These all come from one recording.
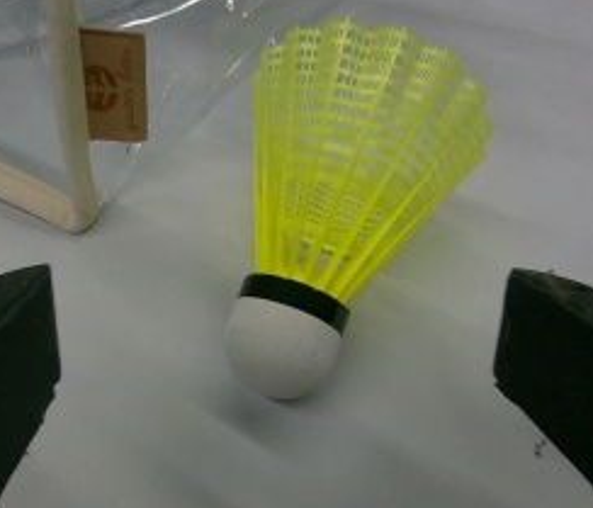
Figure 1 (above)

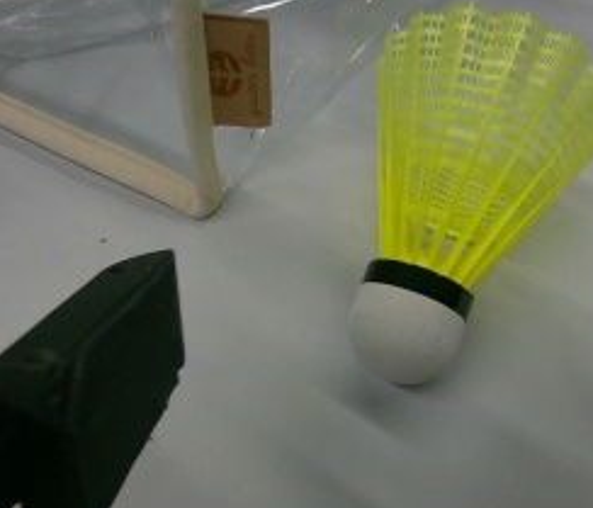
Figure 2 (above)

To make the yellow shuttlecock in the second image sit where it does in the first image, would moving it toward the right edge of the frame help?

no

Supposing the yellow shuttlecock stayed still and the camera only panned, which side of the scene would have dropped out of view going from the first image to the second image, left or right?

right

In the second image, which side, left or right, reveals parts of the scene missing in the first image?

left

